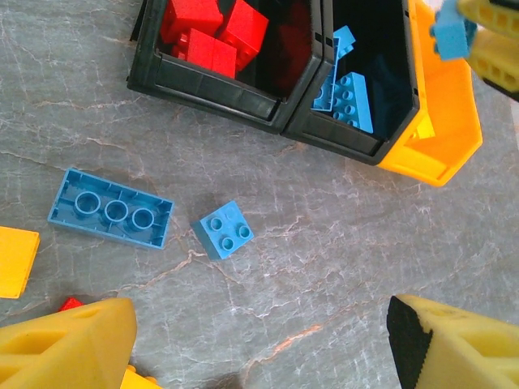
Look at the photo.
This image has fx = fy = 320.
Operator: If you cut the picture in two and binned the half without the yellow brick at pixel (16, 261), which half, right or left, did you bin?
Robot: Right
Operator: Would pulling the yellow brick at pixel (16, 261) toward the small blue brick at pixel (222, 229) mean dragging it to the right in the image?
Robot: Yes
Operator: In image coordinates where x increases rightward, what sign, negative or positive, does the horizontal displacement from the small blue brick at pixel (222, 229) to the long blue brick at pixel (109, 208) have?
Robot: Negative
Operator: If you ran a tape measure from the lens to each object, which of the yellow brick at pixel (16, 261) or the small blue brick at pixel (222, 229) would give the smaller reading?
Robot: The yellow brick
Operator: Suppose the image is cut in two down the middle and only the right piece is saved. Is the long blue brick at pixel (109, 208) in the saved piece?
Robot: No
